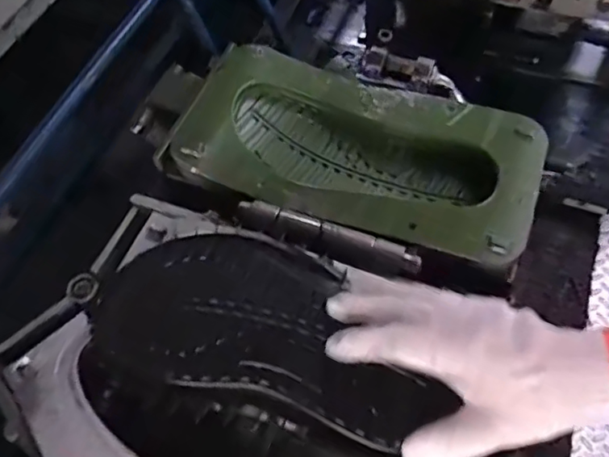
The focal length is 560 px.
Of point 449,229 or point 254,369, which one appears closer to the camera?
point 254,369

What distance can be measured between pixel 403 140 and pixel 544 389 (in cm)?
29.3

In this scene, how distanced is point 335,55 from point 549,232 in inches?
15.38

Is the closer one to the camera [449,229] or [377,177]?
[449,229]

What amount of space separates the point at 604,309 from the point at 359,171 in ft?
3.136

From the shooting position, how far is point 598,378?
30.6 centimetres

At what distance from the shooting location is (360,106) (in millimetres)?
550

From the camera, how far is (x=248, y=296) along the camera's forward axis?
407 mm

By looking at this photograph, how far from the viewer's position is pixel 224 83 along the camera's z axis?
55.9 centimetres

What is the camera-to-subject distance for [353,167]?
0.536 meters

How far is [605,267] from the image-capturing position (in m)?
1.282

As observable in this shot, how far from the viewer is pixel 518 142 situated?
0.501 metres

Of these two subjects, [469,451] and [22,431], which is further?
[22,431]

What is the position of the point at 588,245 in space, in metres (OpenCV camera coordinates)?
(0.323, 0.020, 0.624)

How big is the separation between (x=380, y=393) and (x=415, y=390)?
2.3cm

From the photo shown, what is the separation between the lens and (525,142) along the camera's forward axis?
500 millimetres

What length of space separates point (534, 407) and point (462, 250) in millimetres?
162

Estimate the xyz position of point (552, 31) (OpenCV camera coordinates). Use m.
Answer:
(0.345, -0.275, 0.766)

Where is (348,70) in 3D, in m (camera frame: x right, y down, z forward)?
(0.062, -0.225, 0.791)

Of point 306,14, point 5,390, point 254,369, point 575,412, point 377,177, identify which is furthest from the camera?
point 306,14

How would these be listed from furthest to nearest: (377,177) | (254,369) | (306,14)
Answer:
(306,14)
(377,177)
(254,369)

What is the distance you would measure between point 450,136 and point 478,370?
264mm

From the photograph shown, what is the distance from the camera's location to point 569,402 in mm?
306
